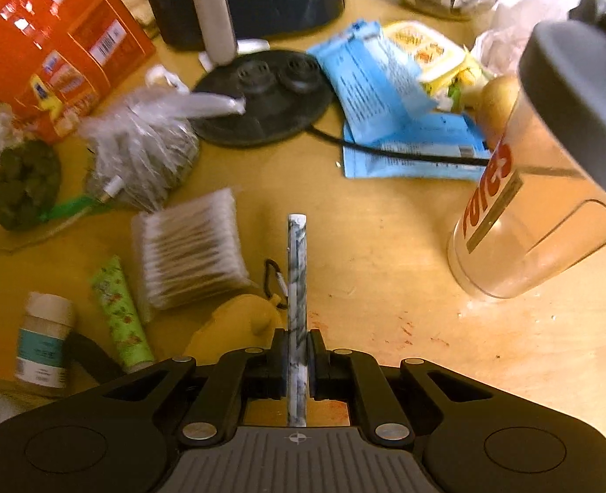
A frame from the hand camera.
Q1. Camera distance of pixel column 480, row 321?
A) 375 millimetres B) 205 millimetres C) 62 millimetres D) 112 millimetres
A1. B)

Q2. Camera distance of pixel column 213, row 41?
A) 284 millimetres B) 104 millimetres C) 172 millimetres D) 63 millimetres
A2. A)

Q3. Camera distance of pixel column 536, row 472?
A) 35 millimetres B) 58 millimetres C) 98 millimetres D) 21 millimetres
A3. A)

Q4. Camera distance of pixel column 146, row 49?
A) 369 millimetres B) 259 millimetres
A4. A)

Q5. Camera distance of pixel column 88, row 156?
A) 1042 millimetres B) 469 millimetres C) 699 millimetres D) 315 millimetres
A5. D)

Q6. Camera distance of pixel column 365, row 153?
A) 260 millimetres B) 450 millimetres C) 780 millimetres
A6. A)

